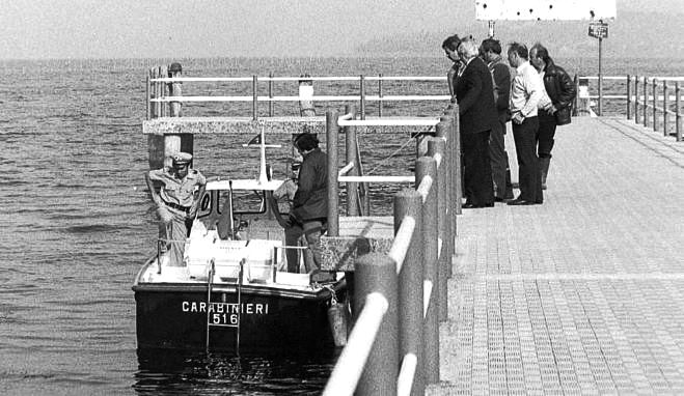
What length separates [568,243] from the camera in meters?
12.9

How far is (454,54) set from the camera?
15930 mm

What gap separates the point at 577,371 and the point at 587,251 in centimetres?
441

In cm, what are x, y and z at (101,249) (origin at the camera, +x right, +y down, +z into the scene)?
(-528, 113, 3309)

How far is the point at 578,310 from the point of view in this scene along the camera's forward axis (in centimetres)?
976

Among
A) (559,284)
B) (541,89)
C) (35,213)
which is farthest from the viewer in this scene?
(35,213)

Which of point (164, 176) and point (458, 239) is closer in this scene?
point (458, 239)

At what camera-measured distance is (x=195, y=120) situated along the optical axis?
3067 centimetres

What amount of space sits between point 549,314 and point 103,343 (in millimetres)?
12400

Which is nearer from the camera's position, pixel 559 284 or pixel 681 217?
pixel 559 284

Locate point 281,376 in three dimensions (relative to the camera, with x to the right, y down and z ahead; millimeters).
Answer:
(-719, 2139, 18031)

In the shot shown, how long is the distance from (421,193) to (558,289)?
3.61 m

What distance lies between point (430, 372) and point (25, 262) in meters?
24.0

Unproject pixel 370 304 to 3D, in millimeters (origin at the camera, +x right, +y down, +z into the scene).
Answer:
(77, 291, 4133)

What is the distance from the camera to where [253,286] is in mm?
17266

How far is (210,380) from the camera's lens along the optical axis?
17812 mm

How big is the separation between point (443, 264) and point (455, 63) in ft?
26.9

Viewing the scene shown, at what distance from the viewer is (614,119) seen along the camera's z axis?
34.2 metres

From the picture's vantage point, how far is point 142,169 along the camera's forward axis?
54562 millimetres

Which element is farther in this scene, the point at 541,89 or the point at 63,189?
the point at 63,189

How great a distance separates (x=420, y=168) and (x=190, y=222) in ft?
36.5

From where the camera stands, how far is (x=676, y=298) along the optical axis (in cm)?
1023

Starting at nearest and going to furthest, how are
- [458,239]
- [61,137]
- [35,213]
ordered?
[458,239] → [35,213] → [61,137]
